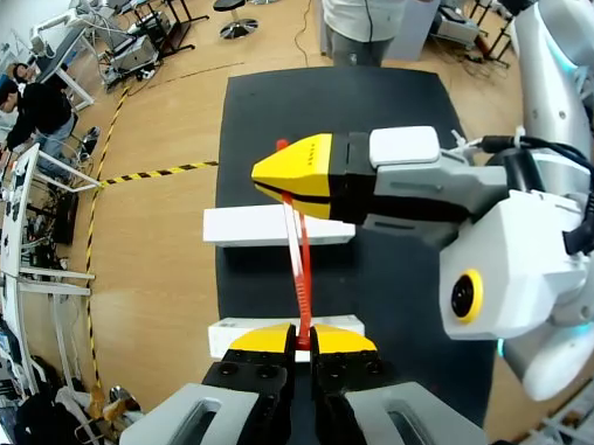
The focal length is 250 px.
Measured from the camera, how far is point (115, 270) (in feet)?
4.505

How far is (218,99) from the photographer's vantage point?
1.580 m

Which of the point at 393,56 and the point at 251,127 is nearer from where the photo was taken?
the point at 251,127

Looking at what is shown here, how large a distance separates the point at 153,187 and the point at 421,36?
222.9 centimetres

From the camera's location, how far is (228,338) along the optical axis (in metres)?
0.399

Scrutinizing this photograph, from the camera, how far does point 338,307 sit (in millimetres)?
502

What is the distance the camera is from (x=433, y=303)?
1.592 ft

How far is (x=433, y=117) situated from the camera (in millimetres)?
586

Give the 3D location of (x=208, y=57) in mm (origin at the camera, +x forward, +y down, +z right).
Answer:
(1710, -1428, -784)

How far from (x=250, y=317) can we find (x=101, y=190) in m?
1.840

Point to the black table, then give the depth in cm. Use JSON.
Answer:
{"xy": [394, 118], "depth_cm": 59.1}

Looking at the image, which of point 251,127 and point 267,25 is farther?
point 267,25

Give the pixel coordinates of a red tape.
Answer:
(303, 263)

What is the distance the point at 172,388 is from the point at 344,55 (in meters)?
2.010

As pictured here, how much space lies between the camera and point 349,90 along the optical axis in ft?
2.035

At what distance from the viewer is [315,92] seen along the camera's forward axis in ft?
2.051

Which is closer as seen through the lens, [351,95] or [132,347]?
[351,95]

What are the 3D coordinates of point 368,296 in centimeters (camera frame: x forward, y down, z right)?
(50.3, 16.0, 15.4)

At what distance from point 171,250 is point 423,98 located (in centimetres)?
147.8
